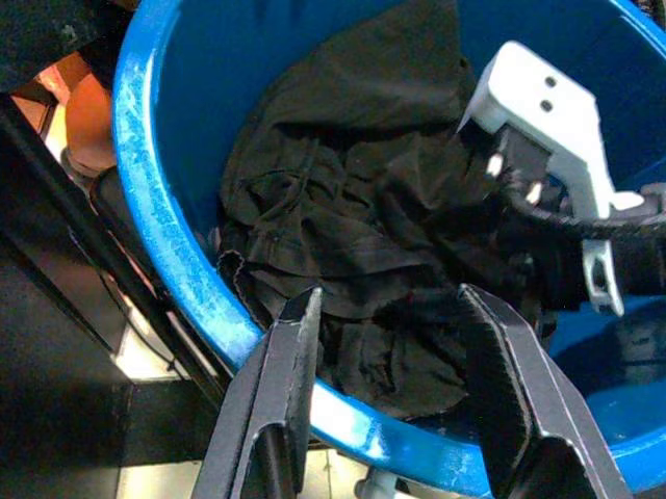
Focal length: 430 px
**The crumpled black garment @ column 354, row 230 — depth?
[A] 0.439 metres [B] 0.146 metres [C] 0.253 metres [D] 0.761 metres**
C

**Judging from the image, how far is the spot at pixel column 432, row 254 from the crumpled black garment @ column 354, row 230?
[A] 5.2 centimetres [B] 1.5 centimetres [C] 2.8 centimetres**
A

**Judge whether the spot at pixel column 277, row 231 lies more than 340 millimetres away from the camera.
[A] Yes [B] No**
B

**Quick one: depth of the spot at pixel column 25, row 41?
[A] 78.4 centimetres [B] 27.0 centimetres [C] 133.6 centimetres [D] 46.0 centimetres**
B

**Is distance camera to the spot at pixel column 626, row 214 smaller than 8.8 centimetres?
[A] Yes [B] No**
B

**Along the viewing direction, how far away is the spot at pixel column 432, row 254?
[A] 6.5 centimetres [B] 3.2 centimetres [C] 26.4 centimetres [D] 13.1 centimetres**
C

